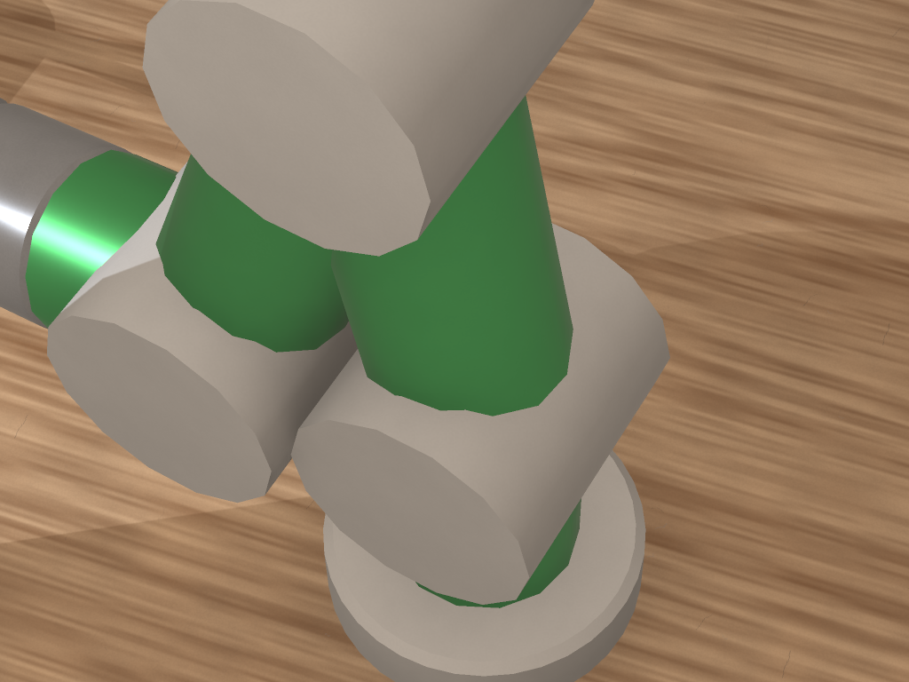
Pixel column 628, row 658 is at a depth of 86 centimeters.
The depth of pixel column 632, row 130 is 101 centimeters.
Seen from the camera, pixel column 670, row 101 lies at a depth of 102 centimeters.
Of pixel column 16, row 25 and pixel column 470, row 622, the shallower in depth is pixel column 470, row 622.
